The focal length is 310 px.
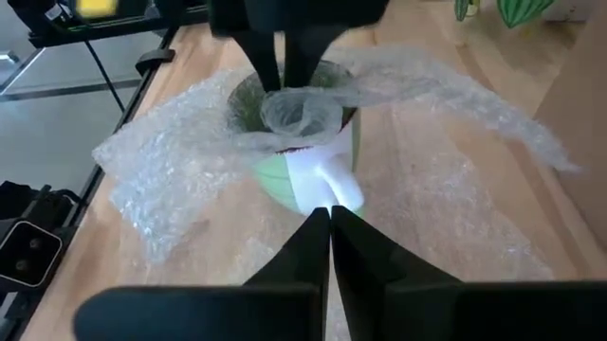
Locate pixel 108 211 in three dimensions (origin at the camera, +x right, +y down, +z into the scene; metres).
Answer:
(-0.187, 0.040, 0.296)

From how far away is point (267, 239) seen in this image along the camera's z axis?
251 millimetres

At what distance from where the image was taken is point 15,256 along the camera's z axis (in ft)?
0.772

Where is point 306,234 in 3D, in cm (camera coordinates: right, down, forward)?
(0.1, 1.7, 8.1)

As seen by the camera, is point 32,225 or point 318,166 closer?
point 318,166

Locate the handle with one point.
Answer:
(343, 187)

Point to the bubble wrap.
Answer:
(295, 112)

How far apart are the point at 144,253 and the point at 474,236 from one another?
0.872ft

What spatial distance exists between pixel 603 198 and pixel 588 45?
10.3 centimetres

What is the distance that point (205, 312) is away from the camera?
0.110 feet

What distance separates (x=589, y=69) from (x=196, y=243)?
31.7 centimetres

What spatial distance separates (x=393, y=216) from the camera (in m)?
0.247

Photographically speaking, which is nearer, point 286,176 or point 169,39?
point 286,176

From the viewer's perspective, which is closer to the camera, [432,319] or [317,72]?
[432,319]

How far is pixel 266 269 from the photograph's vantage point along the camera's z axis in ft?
0.207

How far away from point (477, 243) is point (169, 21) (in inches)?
21.71

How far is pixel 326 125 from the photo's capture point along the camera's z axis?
0.546 feet

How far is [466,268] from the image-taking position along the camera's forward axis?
8.41 inches

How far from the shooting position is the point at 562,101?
233 mm
